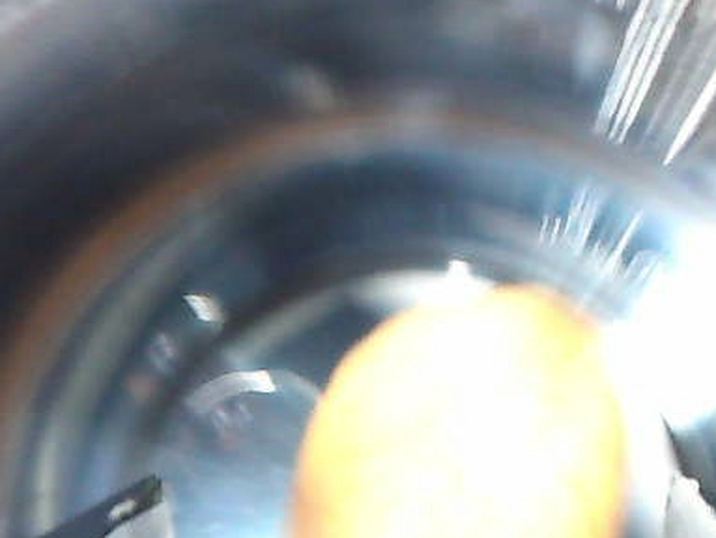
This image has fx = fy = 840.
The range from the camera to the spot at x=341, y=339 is 0.215m.
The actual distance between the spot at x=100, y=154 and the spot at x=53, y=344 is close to 0.047m.
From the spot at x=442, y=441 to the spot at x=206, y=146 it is 0.094m.
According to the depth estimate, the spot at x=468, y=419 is 0.125m from the camera.
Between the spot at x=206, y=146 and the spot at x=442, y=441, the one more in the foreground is the spot at x=442, y=441.
